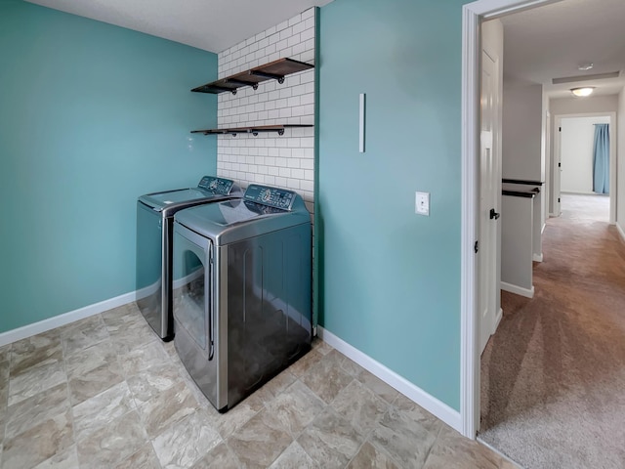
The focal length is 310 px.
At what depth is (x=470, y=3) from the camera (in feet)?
4.51

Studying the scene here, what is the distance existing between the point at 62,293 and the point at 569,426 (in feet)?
11.4

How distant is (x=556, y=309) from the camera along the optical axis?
111 inches

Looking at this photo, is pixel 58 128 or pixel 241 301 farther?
pixel 58 128

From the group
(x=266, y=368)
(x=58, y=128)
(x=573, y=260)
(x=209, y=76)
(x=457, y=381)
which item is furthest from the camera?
(x=573, y=260)

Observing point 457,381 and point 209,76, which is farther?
point 209,76

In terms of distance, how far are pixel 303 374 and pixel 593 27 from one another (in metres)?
3.22

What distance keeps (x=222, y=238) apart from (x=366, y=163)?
972mm

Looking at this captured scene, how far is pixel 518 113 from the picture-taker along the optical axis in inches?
144

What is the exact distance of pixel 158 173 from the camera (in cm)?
291

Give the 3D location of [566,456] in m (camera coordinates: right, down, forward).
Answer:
(1.16, 1.01, 1.41)

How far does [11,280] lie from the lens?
7.39ft

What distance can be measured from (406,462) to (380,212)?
1.25m

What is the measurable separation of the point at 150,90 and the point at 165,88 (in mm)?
137

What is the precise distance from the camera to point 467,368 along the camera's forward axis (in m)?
1.53

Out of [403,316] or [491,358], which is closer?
[403,316]

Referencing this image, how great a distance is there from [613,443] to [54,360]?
10.7 ft

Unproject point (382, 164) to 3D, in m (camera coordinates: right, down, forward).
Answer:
(0.41, -0.41, 1.82)

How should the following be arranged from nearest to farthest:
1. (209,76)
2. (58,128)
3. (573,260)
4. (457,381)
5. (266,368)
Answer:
1. (457,381)
2. (266,368)
3. (58,128)
4. (209,76)
5. (573,260)

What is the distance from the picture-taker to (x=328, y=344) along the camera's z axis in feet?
7.54

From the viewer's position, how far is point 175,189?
9.92 ft

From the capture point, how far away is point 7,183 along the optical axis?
218cm

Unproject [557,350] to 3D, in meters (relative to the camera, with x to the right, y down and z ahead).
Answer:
(1.76, 0.83, 2.23)
